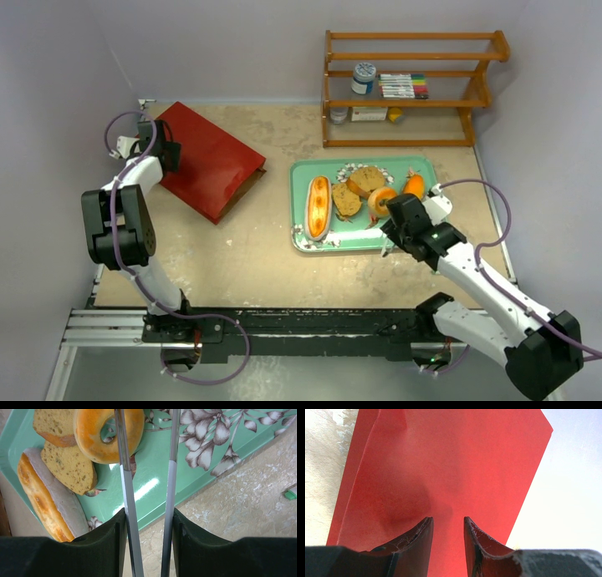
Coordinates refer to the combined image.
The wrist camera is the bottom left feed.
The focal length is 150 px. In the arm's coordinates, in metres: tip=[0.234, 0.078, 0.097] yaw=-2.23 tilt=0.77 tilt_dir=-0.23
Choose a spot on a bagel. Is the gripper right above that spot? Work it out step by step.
Bagel: at (94, 440)
Where the gripper would land: (149, 510)
Error right in the image ≈ -0.078 m
Error up in the image ≈ 0.073 m
Image right, in the arm's axes = (cos(yaw), sin(yaw)) = (cos(-2.23), sin(-2.23)) = (-0.612, -0.790)
Image up, in the arm's axes = (-sin(yaw), cos(yaw)) = (0.790, -0.612)
Move = error right × image right + error up × image up = -0.078 × (-0.612, -0.790) + 0.073 × (0.790, -0.612) = (0.105, 0.017) m
New position = tip + move = (0.234, 0.078) + (0.105, 0.017) = (0.339, 0.095) m
Distance to move = √(0.105² + 0.017²) = 0.106 m
Lined up (within 0.02 m)? 0.106 ≥ 0.02, so no
